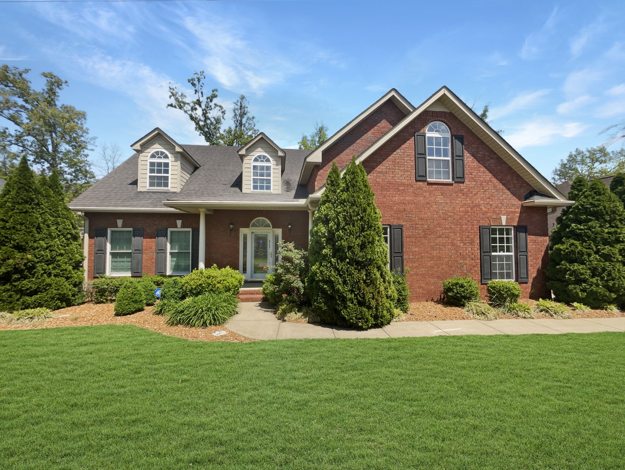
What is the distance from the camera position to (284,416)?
3.39 metres

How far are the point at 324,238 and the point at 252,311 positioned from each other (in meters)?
3.22

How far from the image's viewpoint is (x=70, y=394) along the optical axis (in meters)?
3.89

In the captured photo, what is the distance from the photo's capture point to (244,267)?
1270 centimetres

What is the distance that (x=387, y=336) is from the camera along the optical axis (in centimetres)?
668

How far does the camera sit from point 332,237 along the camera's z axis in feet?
25.7

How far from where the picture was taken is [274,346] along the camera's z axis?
5.88m

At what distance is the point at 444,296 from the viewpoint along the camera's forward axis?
32.4ft

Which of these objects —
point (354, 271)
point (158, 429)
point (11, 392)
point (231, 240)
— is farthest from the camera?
point (231, 240)

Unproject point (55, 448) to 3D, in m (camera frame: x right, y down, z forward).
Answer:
(-2.38, 1.98, 2.81)

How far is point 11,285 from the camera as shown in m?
8.33

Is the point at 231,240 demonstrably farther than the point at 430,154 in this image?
Yes

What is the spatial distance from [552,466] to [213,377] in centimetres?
393

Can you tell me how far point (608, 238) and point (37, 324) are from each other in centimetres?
1627

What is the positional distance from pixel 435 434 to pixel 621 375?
368 cm

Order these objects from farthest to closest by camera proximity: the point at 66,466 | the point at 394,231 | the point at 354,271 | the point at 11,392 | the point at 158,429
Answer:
the point at 394,231 > the point at 354,271 > the point at 11,392 > the point at 158,429 > the point at 66,466

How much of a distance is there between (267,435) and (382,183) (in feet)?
27.3

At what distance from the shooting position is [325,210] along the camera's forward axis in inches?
320

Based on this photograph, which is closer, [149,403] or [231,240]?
[149,403]

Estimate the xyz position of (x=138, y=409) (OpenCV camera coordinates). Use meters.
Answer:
(-2.03, 2.03, 3.53)

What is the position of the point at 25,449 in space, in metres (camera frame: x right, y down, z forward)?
(-2.66, 1.99, 2.82)

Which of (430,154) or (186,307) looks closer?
(186,307)

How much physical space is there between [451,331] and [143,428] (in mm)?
6415
